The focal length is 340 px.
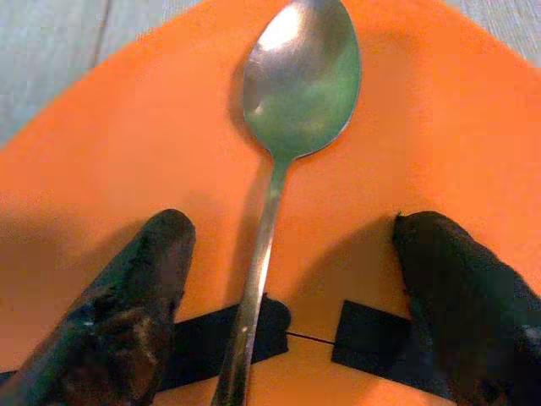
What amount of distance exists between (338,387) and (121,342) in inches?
2.34

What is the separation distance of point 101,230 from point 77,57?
8.1 cm

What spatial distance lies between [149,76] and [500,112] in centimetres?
11.8

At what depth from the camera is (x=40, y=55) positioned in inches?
5.61

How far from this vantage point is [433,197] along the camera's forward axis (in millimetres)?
105

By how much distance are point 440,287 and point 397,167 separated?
4.3 cm

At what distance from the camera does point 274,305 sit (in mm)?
95

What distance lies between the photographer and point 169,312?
74mm

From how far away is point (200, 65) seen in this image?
4.71 inches

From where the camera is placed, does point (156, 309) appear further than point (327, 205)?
No

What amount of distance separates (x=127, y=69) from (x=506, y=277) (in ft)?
0.415

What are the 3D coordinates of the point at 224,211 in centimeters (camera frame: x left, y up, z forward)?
(1.5, -0.4, 10.6)

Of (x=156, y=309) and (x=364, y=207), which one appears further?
(x=364, y=207)

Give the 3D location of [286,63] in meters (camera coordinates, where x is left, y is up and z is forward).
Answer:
(-0.004, 0.043, 0.108)

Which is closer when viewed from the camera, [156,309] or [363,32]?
[156,309]

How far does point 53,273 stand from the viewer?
0.337 ft

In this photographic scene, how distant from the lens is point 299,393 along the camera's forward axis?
8.9 centimetres

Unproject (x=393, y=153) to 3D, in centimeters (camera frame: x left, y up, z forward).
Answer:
(-3.9, 1.5, 10.9)

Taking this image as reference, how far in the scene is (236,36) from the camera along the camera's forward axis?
0.390ft

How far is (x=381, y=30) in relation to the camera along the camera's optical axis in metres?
0.119

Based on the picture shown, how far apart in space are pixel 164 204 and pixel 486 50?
119 mm
